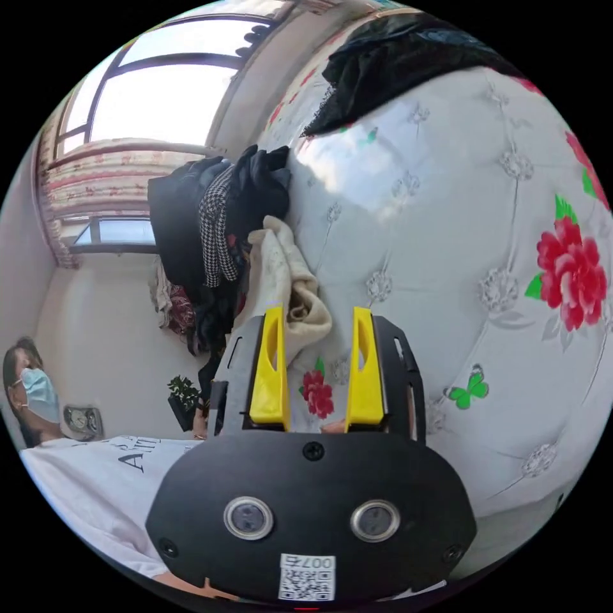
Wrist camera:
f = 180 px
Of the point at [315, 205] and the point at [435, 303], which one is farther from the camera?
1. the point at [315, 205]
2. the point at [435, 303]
1

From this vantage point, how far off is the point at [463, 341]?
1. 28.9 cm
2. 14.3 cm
2

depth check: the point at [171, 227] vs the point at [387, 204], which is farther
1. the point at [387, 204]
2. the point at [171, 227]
2

